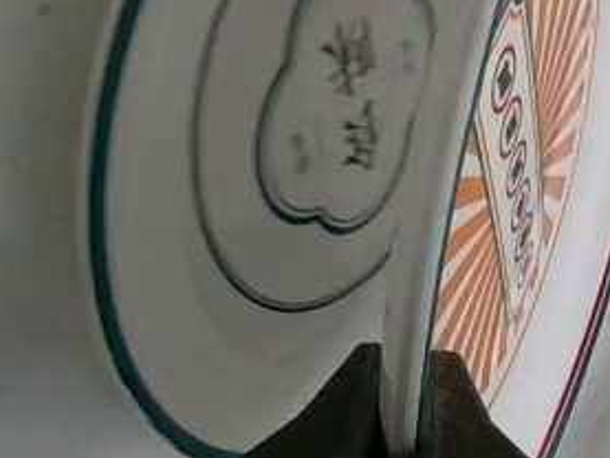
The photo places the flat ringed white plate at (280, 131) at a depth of 8.5 inches.
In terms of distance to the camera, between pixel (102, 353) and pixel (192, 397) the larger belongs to pixel (192, 397).
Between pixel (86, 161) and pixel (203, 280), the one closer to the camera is pixel (86, 161).
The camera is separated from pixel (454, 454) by 3.6 inches.
